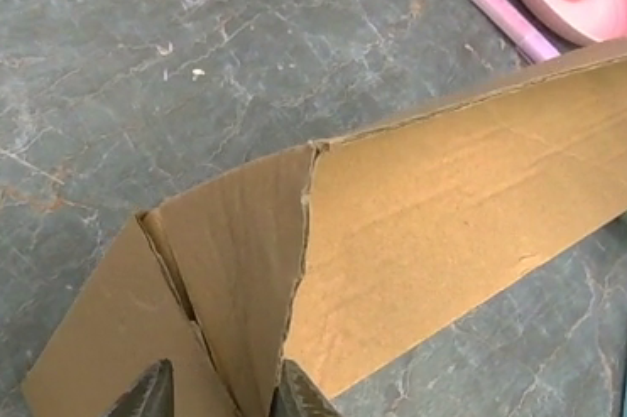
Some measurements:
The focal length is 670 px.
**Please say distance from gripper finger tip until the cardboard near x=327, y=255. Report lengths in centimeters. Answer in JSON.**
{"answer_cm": 5.5}

